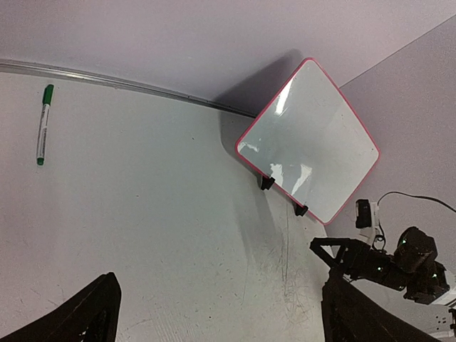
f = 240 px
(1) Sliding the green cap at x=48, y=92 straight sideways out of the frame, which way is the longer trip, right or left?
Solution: right
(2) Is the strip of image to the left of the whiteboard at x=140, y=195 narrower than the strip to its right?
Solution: yes
